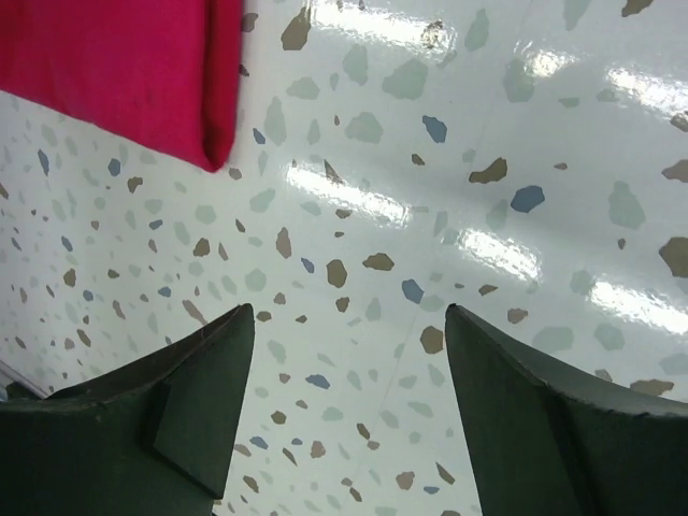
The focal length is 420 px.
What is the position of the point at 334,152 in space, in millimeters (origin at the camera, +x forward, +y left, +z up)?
(239, 10, 63)

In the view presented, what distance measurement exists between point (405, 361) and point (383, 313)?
1.37 inches

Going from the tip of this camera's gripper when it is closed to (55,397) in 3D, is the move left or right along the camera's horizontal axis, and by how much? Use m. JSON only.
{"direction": "left", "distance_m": 0.050}

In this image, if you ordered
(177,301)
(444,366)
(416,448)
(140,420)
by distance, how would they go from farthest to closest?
(177,301)
(416,448)
(444,366)
(140,420)

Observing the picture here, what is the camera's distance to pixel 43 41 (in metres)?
0.286

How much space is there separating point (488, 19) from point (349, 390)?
0.233 metres

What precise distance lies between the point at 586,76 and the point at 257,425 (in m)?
0.329

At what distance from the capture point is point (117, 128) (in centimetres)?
28.6

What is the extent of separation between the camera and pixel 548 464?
0.072 m

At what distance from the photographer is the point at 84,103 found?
0.290 meters

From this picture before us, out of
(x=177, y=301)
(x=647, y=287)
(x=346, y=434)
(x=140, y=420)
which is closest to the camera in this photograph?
(x=140, y=420)

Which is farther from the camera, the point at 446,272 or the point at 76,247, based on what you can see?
the point at 76,247

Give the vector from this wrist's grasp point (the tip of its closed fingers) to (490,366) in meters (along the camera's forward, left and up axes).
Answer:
(-0.048, -0.035, -0.006)

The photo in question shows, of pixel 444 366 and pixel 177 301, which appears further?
pixel 177 301

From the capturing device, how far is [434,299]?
0.243 meters

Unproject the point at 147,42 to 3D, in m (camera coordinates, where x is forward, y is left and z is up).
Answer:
(0.247, 0.121, 0.131)

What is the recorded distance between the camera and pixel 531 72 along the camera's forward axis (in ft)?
0.609

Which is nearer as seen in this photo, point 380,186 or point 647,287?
point 647,287

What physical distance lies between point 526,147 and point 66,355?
0.493 m

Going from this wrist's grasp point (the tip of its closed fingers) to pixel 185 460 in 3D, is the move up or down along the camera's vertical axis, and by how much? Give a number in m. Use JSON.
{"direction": "down", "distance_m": 0.023}

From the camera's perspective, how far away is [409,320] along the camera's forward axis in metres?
0.255

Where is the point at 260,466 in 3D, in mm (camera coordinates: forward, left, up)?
(370, 81, -177)

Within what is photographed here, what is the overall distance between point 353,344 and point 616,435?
0.231 meters

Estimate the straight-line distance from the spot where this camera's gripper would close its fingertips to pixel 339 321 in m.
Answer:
0.131

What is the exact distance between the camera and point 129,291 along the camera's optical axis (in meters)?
0.366

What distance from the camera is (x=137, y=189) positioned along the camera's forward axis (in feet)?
1.044

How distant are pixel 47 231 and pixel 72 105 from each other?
150 millimetres
